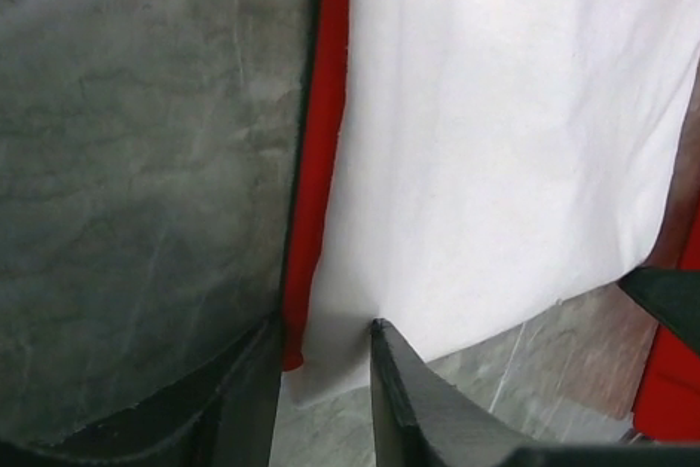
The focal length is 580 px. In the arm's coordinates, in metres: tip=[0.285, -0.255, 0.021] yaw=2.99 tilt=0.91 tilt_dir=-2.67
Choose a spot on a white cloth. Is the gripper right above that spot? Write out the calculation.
White cloth: at (528, 34)
Spot straight below the gripper: (319, 328)
Offset right in the image ≈ 0.067 m
Offset up in the image ≈ 0.070 m
Image right, in the arm's axes = (cos(yaw), sin(yaw)) = (cos(2.99), sin(2.99)) = (-0.989, 0.151)
Image up, in the arm's axes = (-sin(yaw), cos(yaw)) = (-0.151, -0.989)
Move = offset right × image right + offset up × image up = 0.067 × (-0.989, 0.151) + 0.070 × (-0.151, -0.989) = (-0.077, -0.059) m
Goal = tip + move = (0.285, -0.255) + (-0.077, -0.059) = (0.208, -0.314) m
Length of the move = √((-0.077)² + (-0.059)²) = 0.097 m
Lined up (within 0.02 m)? 0.097 ≥ 0.02, so no
